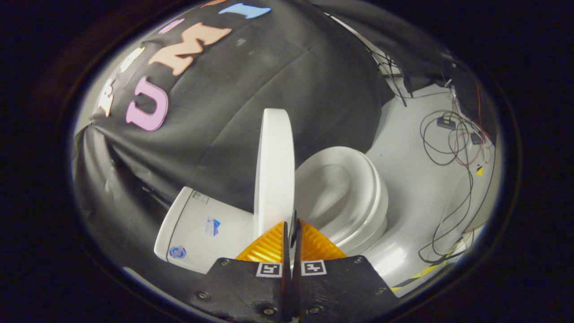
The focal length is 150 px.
If you measured straight from the surface at (193, 185) to the surface at (413, 207) with a ruler, what would you get? In cm, please.
114.9 centimetres

In three-dimensional space, how far apart are the surface at (199, 254) and the surface at (302, 158)? In cm, please.
68.2 centimetres

Is the surface at (413, 207) farther from the camera than the surface at (302, 158)?
nope

With the surface at (199, 254) as zero, what's the depth of the surface at (385, 257)? In cm, please.
10.0 centimetres

